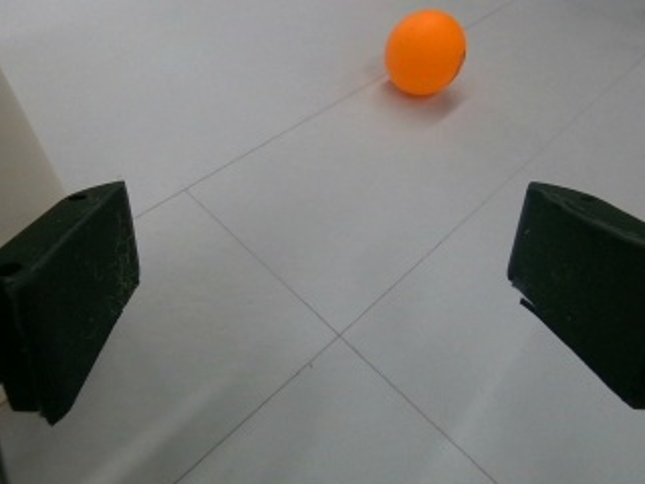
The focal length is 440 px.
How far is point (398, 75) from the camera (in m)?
0.219
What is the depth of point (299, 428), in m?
0.130
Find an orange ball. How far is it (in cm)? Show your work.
Location: (426, 45)
Edges: (385, 51), (464, 51)
Size in the image = 464 − 385 = 79 px
True size ≈ 3.7 cm
Distance = focal length × true size ÷ size in the image = 440 × 3.7 ÷ 79 = 20.6 cm
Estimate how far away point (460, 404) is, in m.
0.135
